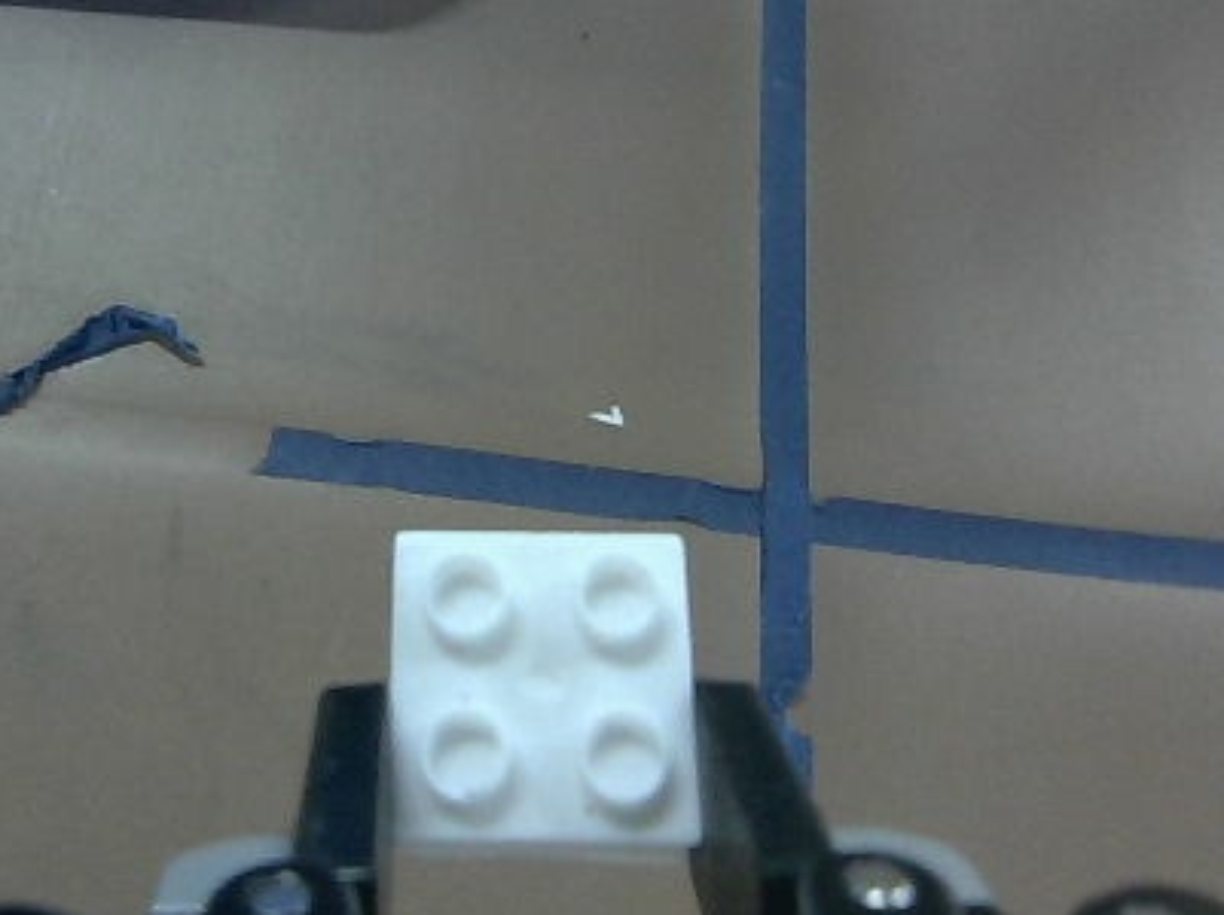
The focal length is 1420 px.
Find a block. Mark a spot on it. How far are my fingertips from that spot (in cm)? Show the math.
Where the fingertips would meet: pixel (537, 773), depth ≈ 16.0 cm
Block: pixel (538, 687), depth ≈ 14.7 cm
Ahead = object depth − fingertip depth = 14.7 − 16.0 = -1.3 cm
Right of the fingertips ≈ -0.1 cm
Down from the fingertips ≈ -1.3 cm
Distance = √(ahead² + right² + down²) = √((-1.3)² + (-0.1)² + (-1.3)²) = 1.8 cm
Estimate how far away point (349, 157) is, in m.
0.31
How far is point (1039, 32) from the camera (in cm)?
33.1
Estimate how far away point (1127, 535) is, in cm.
28.4
